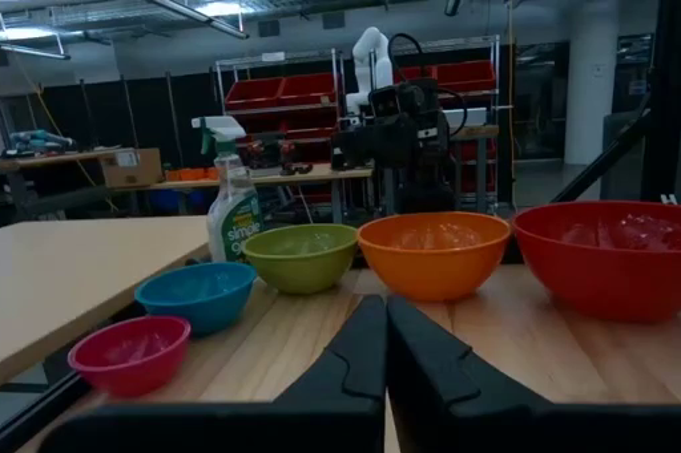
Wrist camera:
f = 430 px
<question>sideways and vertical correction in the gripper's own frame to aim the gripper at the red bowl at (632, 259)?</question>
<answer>right by 274 mm, down by 111 mm</answer>
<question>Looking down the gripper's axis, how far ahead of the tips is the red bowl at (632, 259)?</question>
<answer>~312 mm</answer>
